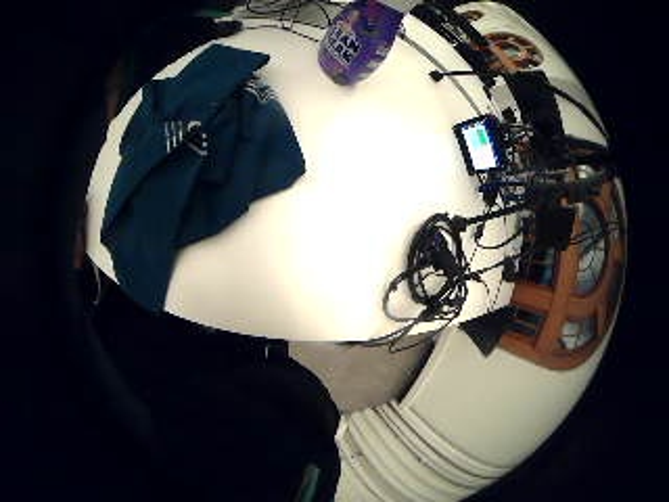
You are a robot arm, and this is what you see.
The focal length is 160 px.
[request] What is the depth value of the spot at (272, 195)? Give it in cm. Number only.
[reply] 16.2
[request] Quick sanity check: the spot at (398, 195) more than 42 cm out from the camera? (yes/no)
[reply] No
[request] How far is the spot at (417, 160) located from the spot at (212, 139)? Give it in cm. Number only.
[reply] 28.5
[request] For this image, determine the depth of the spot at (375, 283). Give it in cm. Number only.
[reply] 21.3
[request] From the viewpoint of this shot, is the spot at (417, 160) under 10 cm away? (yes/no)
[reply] No
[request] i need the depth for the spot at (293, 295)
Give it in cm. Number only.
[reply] 17.8
